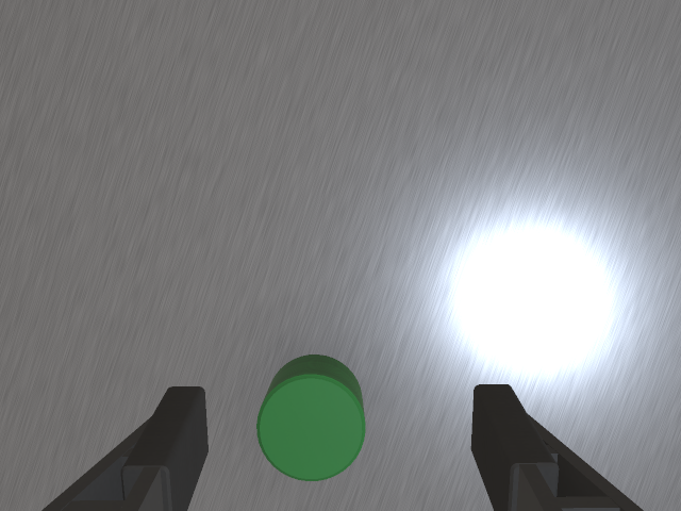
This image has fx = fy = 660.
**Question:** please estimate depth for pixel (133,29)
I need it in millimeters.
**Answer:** 286

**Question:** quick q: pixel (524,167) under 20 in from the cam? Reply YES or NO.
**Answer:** YES

